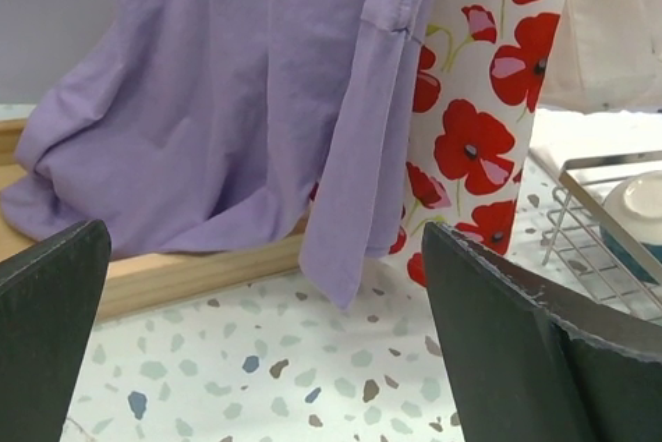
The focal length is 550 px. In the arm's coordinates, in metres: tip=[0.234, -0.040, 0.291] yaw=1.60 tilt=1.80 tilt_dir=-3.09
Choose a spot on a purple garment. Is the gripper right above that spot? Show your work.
Purple garment: at (244, 17)
Going straight down, the gripper lands: below the image
Gap right in the image ≈ -0.019 m
Gap up in the image ≈ 0.256 m
Image right, in the arm's axes = (cos(yaw), sin(yaw)) = (cos(1.60), sin(1.60)) = (-0.029, 1.000)
Image up, in the arm's axes = (-sin(yaw), cos(yaw)) = (-1.000, -0.029)
Move = gap right × image right + gap up × image up = -0.019 × (-0.029, 1.000) + 0.256 × (-1.000, -0.029) = (-0.255, -0.026) m
Target = tip + move = (0.234, -0.040) + (-0.255, -0.026) = (-0.021, -0.066) m
Distance to move = √((-0.255)² + (-0.026)²) = 0.256 m
Lined up (within 0.02 m)? 0.256 ≥ 0.02, so no
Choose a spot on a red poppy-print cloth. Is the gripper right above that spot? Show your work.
Red poppy-print cloth: at (495, 17)
Going straight down, the gripper lands: below the image
Gap right in the image ≈ 0.130 m
Gap up in the image ≈ 0.194 m
Image right, in the arm's axes = (cos(yaw), sin(yaw)) = (cos(1.60), sin(1.60)) = (-0.029, 1.000)
Image up, in the arm's axes = (-sin(yaw), cos(yaw)) = (-1.000, -0.029)
Move = gap right × image right + gap up × image up = 0.130 × (-0.029, 1.000) + 0.194 × (-1.000, -0.029) = (-0.198, 0.124) m
Target = tip + move = (0.234, -0.040) + (-0.198, 0.124) = (0.036, 0.084) m
Distance to move = √((-0.198)² + 0.124²) = 0.234 m
Lined up (within 0.02 m)? 0.234 ≥ 0.02, so no
